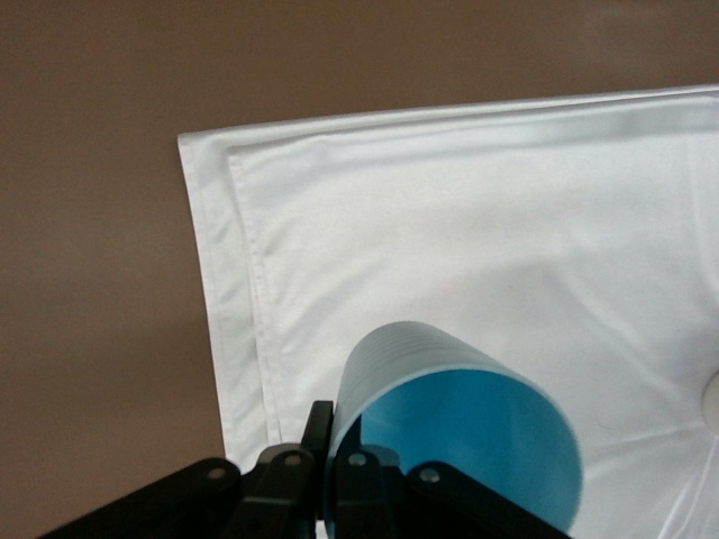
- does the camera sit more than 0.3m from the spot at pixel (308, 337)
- yes
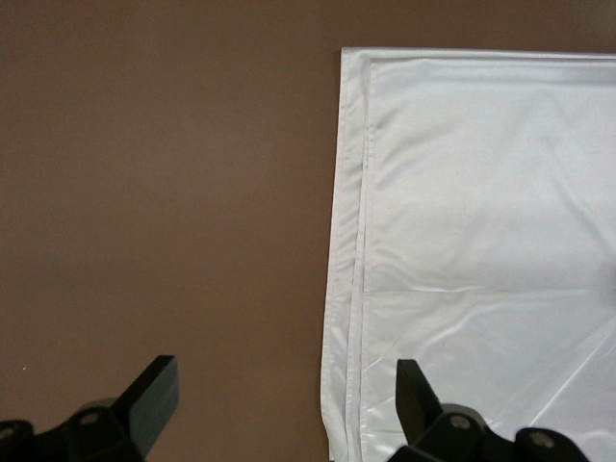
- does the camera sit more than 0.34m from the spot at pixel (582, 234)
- yes
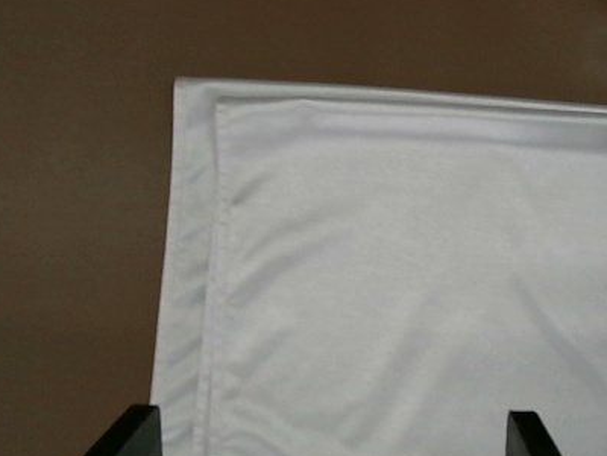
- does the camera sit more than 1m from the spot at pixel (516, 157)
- no
